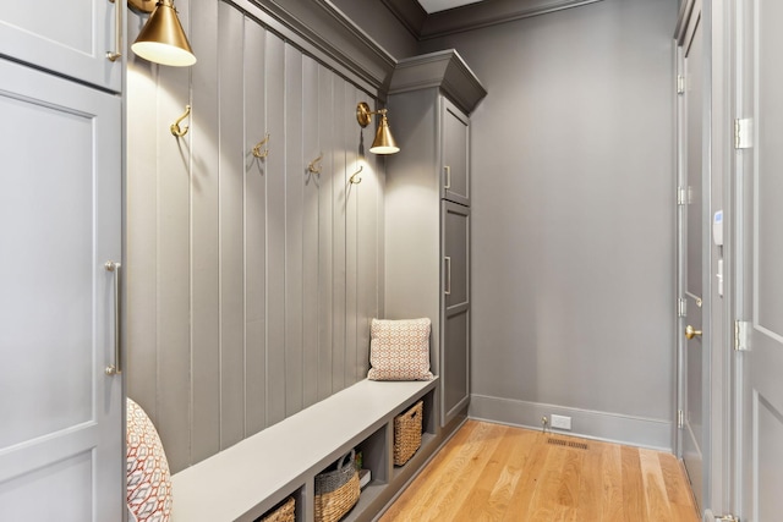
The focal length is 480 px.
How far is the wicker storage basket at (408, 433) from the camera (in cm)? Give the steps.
Opposite edges: (422, 401), (396, 466)
Real size ≈ 36.5 cm
Apparent size = √((422 - 396)² + (466 - 401)²) = 70 px
Distance from the camera = focal length · real size / apparent size = 480 · 36.5 / 70 = 250.3 cm
